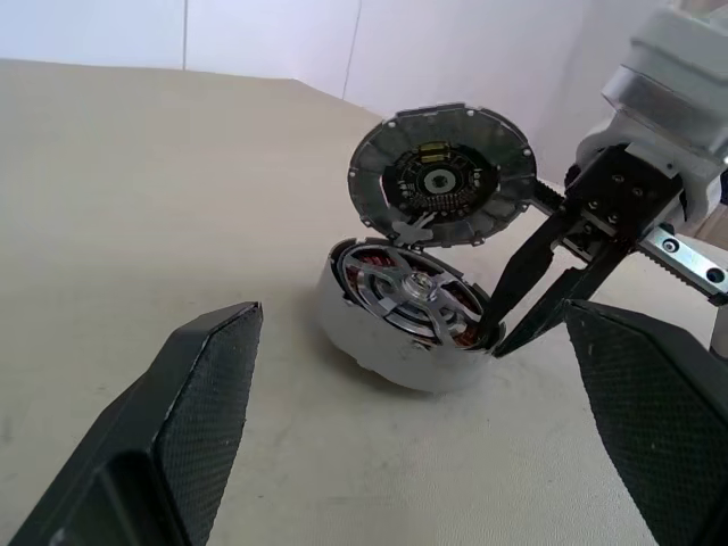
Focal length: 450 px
The camera depth at the spot at pixel (680,331) is 75 millimeters.
Looking through the camera, the spot at pixel (643,378) is about 74 millimeters away.
Seen from the camera, the spot at pixel (589,239) lies at a depth of 195 millimeters.
From where the picture was taken, the spot at pixel (595,328) is about 91 millimeters away.
